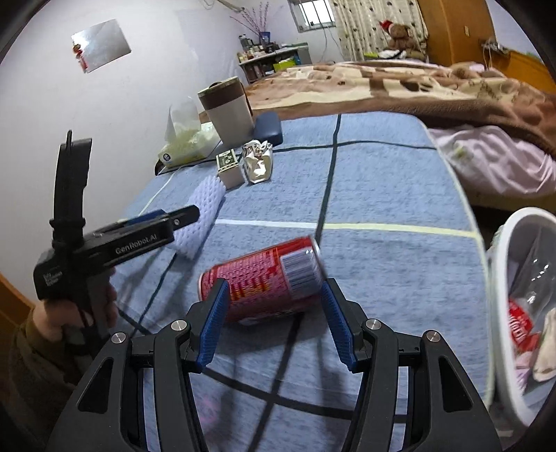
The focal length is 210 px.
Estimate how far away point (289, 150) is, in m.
0.31
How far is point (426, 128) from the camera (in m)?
0.26
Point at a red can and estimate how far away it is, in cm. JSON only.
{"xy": [277, 280], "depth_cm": 12.3}
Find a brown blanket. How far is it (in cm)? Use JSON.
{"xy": [333, 91], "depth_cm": 64.3}
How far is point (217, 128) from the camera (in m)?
0.38
